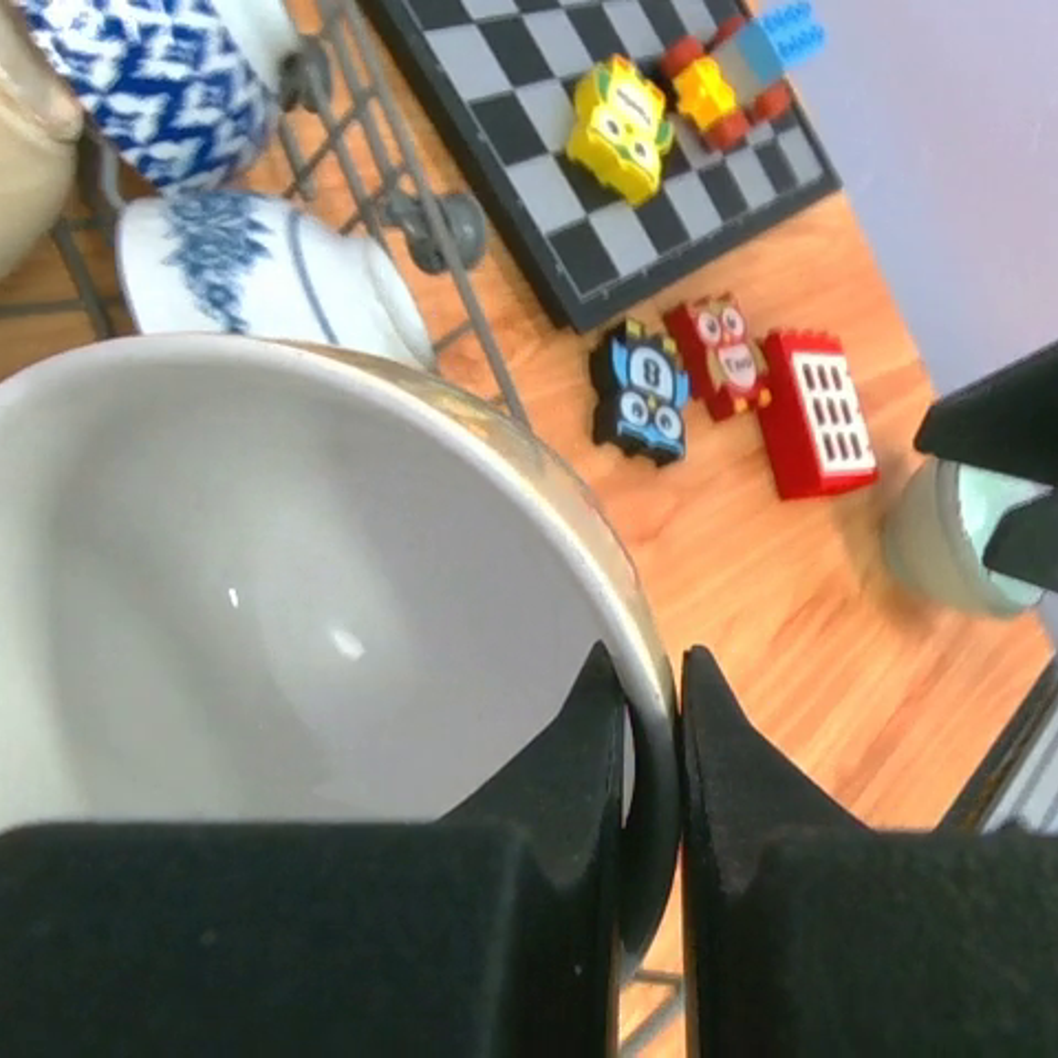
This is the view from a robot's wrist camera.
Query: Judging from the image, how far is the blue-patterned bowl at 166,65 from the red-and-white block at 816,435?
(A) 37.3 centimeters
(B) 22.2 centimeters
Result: A
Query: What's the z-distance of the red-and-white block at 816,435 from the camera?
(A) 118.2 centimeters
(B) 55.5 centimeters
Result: B
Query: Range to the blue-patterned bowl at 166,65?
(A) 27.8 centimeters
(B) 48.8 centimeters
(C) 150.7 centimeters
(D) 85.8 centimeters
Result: A
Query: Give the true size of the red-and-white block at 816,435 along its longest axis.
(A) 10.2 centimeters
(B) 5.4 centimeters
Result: A
